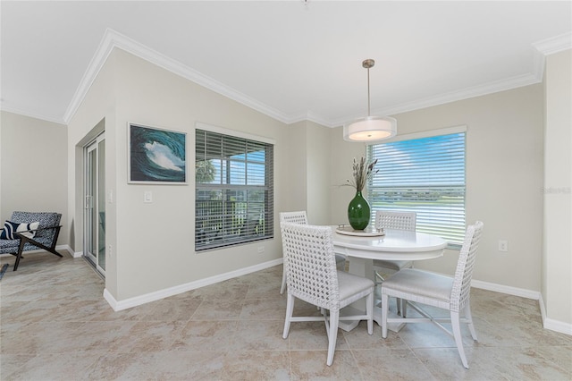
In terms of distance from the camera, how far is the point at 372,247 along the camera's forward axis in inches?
70.7

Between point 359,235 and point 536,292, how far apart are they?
7.40ft

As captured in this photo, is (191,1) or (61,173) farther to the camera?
(61,173)

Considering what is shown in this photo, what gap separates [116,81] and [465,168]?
416 centimetres

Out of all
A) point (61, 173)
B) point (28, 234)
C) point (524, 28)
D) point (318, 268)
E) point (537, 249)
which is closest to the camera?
point (318, 268)

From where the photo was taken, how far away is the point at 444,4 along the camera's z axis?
1.84 meters

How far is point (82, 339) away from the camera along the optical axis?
191cm

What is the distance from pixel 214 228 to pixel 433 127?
3.35 meters

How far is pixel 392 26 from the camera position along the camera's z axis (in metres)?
2.07

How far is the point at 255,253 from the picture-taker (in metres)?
3.72

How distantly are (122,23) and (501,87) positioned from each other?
13.5 ft

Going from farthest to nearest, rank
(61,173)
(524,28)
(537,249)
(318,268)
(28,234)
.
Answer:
(61,173) → (28,234) → (537,249) → (524,28) → (318,268)

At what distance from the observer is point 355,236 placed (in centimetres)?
223

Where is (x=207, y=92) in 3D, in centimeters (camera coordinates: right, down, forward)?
(-101, -127, 314)

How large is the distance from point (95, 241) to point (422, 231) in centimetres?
497

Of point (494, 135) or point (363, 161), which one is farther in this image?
point (494, 135)

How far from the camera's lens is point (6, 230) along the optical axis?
3744mm

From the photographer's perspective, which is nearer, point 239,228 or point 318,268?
point 318,268

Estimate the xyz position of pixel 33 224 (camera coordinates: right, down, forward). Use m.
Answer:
(-3.99, 0.53, 3.83)

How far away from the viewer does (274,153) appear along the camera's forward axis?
4.09m

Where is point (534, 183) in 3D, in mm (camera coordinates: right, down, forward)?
(2754, -74, 2697)

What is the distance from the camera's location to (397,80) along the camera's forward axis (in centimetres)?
298

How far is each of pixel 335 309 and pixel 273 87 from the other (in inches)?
109
